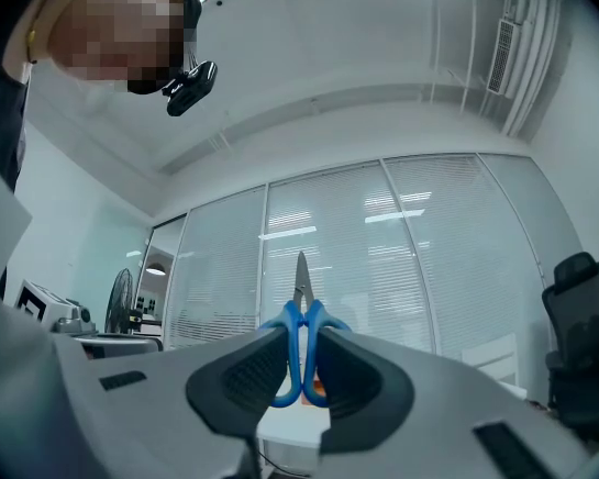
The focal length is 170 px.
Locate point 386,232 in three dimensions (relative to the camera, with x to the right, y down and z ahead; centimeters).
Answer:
(57.5, -5.2, 102.4)

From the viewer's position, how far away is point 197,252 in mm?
1452

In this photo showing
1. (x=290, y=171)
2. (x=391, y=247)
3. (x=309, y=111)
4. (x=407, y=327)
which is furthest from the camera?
(x=309, y=111)

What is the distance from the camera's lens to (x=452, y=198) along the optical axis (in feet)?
3.139

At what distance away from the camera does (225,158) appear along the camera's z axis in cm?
202.5

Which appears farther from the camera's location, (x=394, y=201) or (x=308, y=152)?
(x=308, y=152)

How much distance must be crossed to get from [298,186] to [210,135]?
156.3 centimetres

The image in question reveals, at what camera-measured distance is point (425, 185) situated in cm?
106.6

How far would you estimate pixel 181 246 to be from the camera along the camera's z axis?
1564 millimetres

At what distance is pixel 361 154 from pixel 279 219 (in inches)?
36.61

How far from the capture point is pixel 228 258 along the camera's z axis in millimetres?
1306

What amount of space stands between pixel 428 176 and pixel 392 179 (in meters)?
0.305

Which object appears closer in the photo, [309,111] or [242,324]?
[242,324]

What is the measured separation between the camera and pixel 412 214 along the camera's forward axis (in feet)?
3.315

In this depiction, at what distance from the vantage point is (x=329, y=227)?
1167mm

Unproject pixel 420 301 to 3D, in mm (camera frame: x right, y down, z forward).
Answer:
(698, 351, 788)

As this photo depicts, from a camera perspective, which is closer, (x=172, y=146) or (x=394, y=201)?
(x=394, y=201)

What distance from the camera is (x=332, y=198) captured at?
49.93 inches

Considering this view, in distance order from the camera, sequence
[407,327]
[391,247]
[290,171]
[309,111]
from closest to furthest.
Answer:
1. [407,327]
2. [391,247]
3. [290,171]
4. [309,111]

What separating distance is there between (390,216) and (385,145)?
783mm

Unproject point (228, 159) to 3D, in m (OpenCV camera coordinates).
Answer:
(-0.935, -1.052, 1.988)

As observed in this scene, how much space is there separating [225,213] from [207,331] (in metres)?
1.063

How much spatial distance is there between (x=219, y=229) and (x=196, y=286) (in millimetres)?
561
